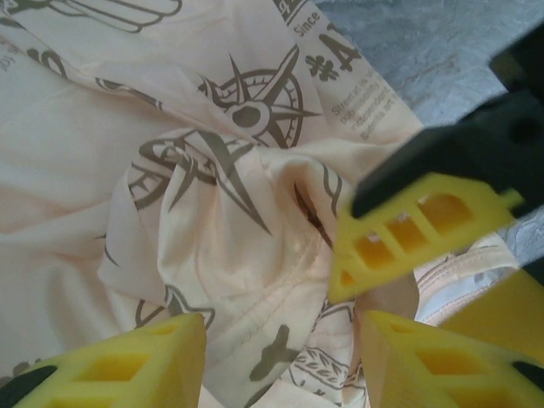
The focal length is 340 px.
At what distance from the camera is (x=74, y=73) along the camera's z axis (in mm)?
151

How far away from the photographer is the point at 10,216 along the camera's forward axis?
5.62 inches

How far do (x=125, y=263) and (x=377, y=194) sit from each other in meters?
0.101

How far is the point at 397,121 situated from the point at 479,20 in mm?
129

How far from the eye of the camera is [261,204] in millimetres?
122

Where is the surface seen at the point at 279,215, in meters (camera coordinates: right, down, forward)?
(0.003, 0.004, 0.126)

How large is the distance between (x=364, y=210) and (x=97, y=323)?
12.3 centimetres

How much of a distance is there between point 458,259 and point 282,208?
0.498 ft

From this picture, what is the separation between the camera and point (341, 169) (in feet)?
0.572

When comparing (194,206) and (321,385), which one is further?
(321,385)

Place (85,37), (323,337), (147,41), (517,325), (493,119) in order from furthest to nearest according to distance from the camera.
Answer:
(147,41) → (85,37) → (323,337) → (517,325) → (493,119)

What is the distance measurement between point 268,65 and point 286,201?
109mm

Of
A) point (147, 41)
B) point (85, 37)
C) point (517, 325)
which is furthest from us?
point (147, 41)

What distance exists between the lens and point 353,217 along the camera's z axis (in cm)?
9.6

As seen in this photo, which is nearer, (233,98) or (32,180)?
(32,180)

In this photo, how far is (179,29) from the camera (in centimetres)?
19.4

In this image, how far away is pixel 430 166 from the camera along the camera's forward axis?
8.1 centimetres

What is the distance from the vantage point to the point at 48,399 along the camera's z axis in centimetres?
5.6

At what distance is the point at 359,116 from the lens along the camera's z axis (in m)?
0.216

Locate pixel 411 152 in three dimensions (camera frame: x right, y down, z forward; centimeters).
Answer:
(3.4, -1.3, 8.3)

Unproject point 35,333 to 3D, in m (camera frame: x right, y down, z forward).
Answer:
(-0.096, 0.053, 0.139)

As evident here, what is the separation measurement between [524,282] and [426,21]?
0.209 meters
